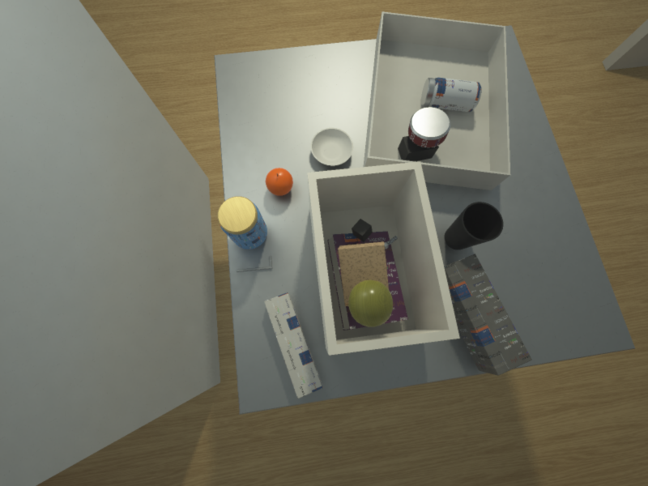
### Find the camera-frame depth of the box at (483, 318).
22.9 inches, roughly.

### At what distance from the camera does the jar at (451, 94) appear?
About 28.5 inches from the camera.

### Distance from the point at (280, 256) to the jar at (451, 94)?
Approximately 21.1 inches.

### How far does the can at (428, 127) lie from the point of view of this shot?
Estimated at 26.3 inches.

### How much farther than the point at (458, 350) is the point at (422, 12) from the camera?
Around 42.8 inches deeper.

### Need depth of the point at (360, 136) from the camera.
The point at (360, 136) sits about 29.9 inches away.

